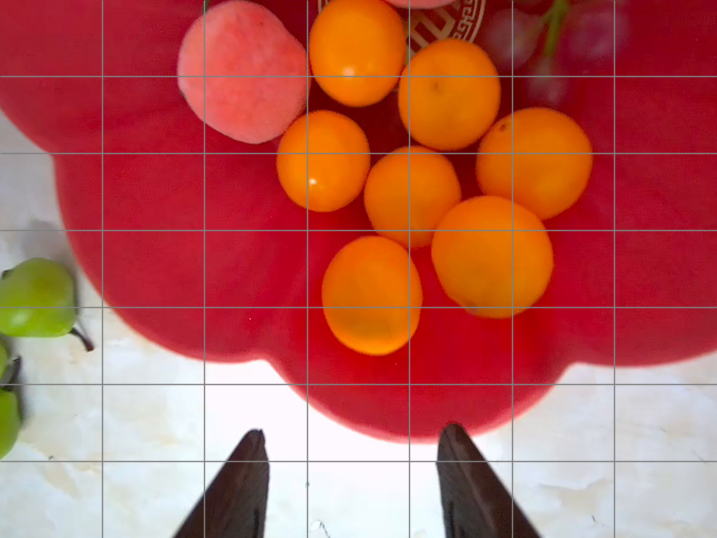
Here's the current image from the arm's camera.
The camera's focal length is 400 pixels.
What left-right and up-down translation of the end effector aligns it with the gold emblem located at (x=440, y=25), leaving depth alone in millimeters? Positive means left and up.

-32, 82

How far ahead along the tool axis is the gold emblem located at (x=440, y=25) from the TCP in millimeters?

93

